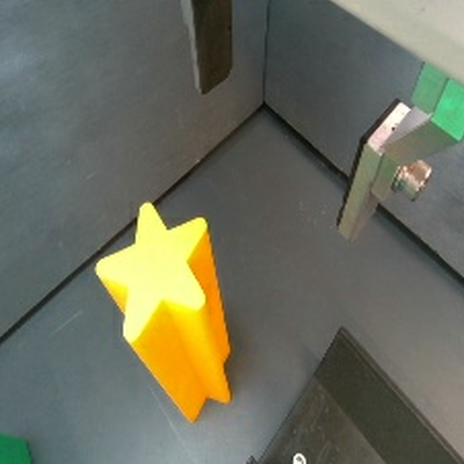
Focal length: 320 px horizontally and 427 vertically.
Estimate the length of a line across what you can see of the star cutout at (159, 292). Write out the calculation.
Actual size ~ 12.3 cm
Edge pixels: (143, 204), (183, 414)
Apparent size = sqrt((183 - 143)**2 + (414 - 204)**2) = 214 px
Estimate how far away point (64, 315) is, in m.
0.293
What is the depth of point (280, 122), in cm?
40.2
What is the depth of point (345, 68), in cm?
34.1
